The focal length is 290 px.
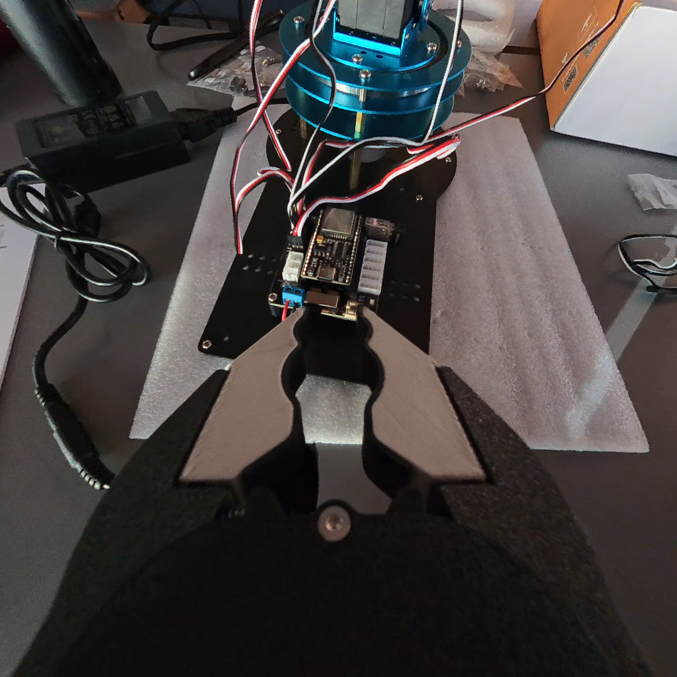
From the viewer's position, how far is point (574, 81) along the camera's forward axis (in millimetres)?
259

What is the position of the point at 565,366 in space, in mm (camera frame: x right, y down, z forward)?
(140, 17, 179)

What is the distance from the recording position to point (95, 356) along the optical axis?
16.9cm

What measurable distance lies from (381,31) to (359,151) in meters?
0.059

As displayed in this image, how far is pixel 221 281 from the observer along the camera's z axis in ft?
0.631

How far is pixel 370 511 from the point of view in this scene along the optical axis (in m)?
0.144

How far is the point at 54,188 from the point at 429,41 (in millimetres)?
256

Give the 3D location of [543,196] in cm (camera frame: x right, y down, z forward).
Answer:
(17.2, -11.9, 24.2)

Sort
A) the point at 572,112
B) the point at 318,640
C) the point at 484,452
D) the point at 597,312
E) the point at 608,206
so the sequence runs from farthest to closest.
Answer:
the point at 572,112, the point at 608,206, the point at 597,312, the point at 484,452, the point at 318,640

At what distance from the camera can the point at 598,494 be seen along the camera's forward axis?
15.3cm

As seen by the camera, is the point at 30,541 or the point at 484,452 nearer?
the point at 484,452

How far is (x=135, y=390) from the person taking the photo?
0.163 m

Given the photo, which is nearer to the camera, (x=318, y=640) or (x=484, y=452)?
(x=318, y=640)

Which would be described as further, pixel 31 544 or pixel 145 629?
pixel 31 544

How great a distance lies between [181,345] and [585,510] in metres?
0.238

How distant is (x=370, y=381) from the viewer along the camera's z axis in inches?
4.51

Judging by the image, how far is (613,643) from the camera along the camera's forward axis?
42 millimetres

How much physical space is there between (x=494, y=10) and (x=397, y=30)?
375 millimetres

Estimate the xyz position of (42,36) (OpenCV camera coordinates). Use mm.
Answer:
(-232, -237, 225)

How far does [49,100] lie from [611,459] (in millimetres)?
522

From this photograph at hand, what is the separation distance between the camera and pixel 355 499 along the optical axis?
14.6cm

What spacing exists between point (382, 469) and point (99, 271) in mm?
223

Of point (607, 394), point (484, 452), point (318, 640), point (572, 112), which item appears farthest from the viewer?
point (572, 112)
